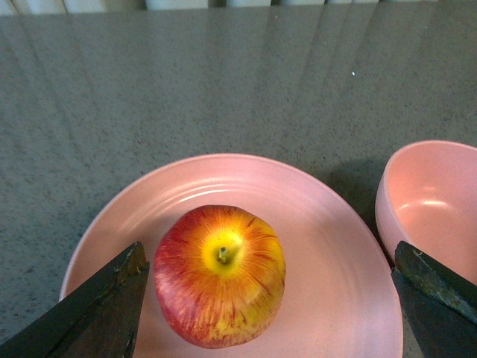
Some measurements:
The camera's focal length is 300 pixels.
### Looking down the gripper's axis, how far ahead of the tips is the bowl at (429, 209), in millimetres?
133

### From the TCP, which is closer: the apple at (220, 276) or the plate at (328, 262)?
apple

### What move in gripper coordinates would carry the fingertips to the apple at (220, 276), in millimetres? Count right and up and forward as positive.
(-17, -34, 18)

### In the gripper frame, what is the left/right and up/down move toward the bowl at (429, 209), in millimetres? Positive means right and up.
(157, -78)

